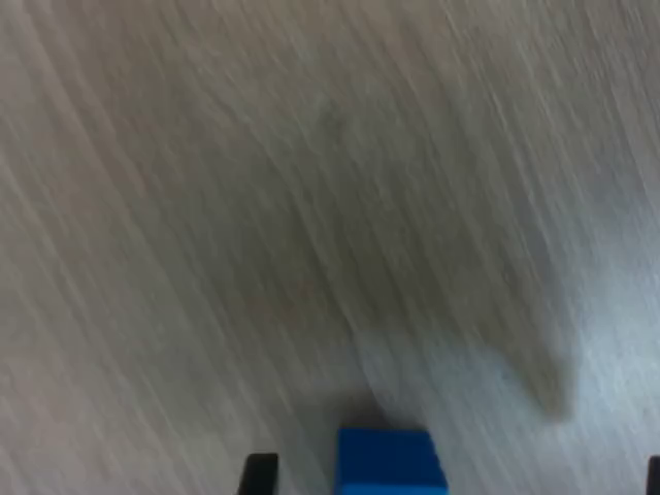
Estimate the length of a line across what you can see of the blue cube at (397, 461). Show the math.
Actual span ~ 2.5 cm
Edge pixels: (337, 461), (438, 461)
Span in pixels = 438 - 337 = 101 px
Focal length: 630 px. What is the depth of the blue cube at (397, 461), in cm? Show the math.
Distance = focal length * actual span / span in pixels = 630 * 2.5 / 101 = 15.6 cm
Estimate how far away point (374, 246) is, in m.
0.16
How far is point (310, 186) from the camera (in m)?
0.16
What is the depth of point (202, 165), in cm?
15.6
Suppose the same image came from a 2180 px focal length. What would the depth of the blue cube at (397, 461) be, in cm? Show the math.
Distance = focal length * actual span / span in pixels = 2180 * 2.5 / 101 = 54.0 cm
